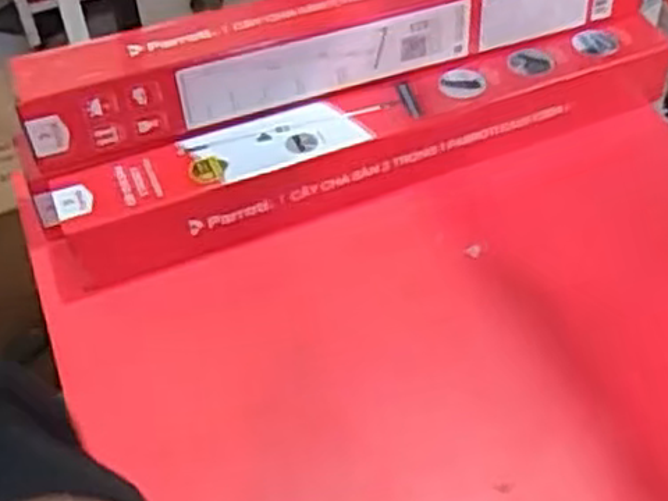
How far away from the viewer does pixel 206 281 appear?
88.9 cm

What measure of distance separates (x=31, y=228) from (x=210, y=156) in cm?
19.9

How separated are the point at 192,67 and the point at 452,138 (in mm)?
275

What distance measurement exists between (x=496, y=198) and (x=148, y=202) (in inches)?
13.89

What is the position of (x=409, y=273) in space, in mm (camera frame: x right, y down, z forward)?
(73, 22, 888)

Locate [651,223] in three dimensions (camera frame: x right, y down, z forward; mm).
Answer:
(337, -29, 962)

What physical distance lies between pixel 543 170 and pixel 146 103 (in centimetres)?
42.6

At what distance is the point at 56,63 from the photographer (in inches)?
34.47

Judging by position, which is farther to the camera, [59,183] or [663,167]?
[663,167]

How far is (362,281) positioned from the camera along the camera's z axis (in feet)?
2.899

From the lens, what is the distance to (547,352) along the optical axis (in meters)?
0.853

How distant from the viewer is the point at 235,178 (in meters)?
0.894

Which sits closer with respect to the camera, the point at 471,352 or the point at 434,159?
the point at 471,352

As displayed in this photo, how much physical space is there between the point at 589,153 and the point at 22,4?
2015 mm

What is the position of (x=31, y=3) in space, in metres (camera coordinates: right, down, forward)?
(-0.823, -0.674, 2.560)

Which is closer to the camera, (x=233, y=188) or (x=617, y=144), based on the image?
(x=233, y=188)

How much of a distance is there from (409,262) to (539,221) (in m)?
0.150

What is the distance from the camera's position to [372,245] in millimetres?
896

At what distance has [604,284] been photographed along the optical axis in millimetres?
899

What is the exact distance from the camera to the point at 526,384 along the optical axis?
2.772 ft

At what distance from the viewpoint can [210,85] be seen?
0.882 meters
